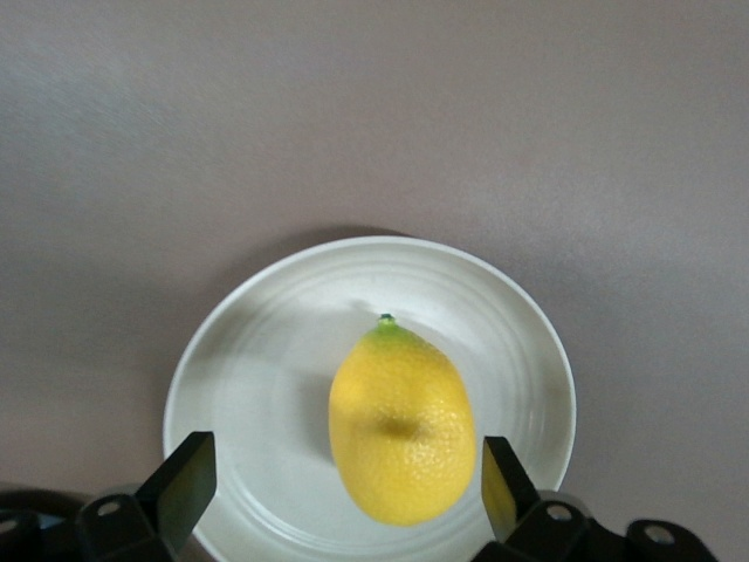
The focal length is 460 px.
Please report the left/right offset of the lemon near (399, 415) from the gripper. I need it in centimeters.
right by 1.9
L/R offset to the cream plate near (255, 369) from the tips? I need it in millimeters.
left by 49
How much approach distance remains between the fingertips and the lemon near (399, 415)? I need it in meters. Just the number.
0.014
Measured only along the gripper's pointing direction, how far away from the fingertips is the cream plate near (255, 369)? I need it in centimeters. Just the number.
5.7
